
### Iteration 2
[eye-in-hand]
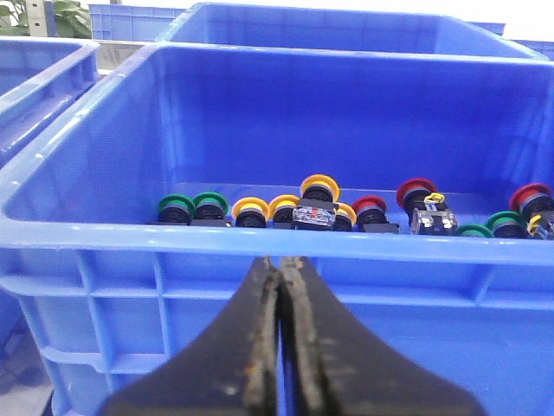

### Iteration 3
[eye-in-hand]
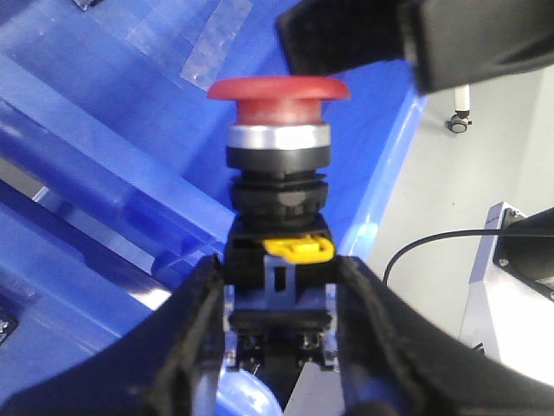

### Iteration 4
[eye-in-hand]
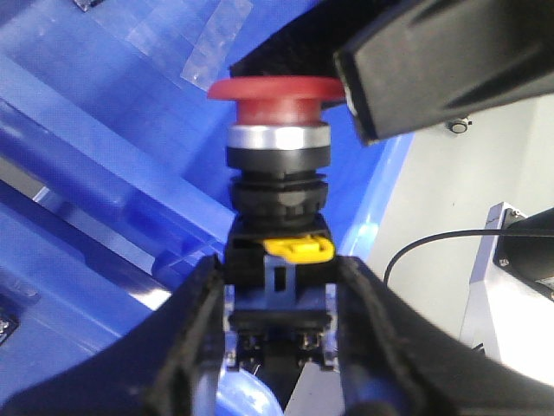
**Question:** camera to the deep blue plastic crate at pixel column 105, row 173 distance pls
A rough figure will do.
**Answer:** Estimated at 0.18m.

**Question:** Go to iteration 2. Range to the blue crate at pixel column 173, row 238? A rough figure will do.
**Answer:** Looks like 0.16m.

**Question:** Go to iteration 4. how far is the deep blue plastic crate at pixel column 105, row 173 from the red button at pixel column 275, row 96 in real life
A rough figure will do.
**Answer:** Roughly 0.11m.

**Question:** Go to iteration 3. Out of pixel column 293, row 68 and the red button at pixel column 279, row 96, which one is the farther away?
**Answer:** Pixel column 293, row 68 is the more distant one.

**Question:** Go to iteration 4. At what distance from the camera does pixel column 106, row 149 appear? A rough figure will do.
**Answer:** It's about 0.17m away.

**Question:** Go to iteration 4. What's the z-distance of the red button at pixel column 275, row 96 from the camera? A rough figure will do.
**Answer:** 0.10m or so.

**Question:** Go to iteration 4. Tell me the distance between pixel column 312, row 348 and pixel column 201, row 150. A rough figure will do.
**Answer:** Roughly 0.26m.

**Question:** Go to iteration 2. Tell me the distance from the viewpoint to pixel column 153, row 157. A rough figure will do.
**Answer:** 0.42m.

